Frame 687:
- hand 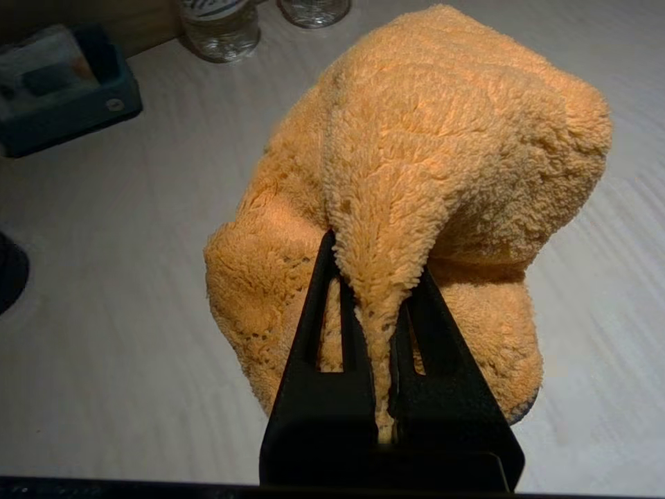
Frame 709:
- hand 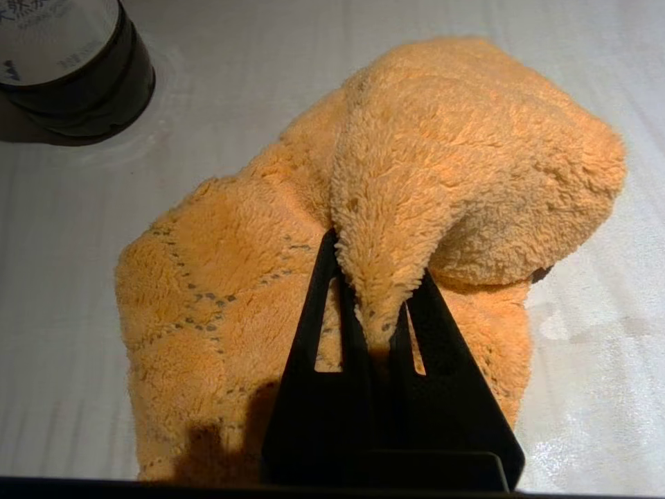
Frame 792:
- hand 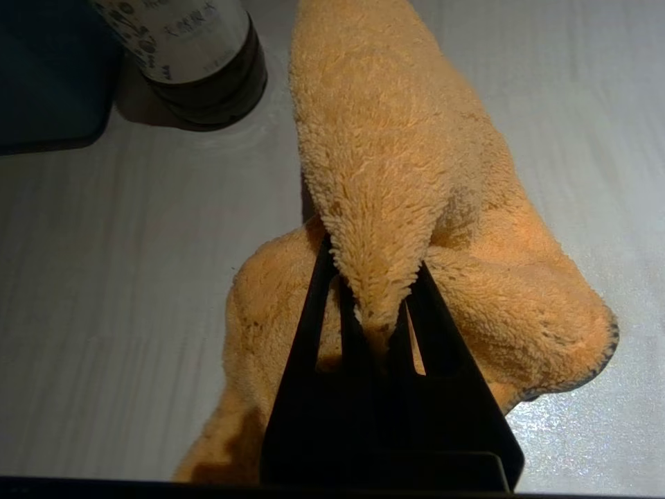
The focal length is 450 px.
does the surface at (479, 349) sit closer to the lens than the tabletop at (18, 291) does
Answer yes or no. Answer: Yes.
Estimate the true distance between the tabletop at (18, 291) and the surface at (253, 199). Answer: The real-world distance between the tabletop at (18, 291) and the surface at (253, 199) is approximately 13.6 centimetres.
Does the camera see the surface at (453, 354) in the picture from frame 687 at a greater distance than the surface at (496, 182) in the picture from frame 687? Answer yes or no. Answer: No.
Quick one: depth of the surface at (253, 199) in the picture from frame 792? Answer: The range from the camera to the surface at (253, 199) in the picture from frame 792 is 23.5 centimetres.
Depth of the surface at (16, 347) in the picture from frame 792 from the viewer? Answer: The distance from the camera to the surface at (16, 347) in the picture from frame 792 is 22.5 centimetres.
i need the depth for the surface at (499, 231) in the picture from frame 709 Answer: The surface at (499, 231) in the picture from frame 709 appears at a camera distance of 12.1 centimetres.
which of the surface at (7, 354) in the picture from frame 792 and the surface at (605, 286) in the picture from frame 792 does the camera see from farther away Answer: Of the pair the surface at (7, 354) in the picture from frame 792 and the surface at (605, 286) in the picture from frame 792, the one farther out is the surface at (7, 354) in the picture from frame 792.
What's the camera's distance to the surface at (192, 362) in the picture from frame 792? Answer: The camera is separated from the surface at (192, 362) in the picture from frame 792 by 20.8 centimetres.
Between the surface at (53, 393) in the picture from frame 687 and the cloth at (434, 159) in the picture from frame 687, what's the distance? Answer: The distance of the surface at (53, 393) in the picture from frame 687 from the cloth at (434, 159) in the picture from frame 687 is about 28.2 centimetres.
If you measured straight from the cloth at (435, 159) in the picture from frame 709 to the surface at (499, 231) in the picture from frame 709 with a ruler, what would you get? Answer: Measured in 3D, the distance from the cloth at (435, 159) in the picture from frame 709 to the surface at (499, 231) in the picture from frame 709 is 3.3 centimetres.
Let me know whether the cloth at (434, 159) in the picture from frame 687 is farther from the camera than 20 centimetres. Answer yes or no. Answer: No.
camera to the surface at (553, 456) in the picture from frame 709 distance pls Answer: From where the picture was taken, the surface at (553, 456) in the picture from frame 709 is about 14.4 centimetres away.
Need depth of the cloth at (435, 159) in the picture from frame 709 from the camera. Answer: The cloth at (435, 159) in the picture from frame 709 lies at roughly 10.0 centimetres from the camera.
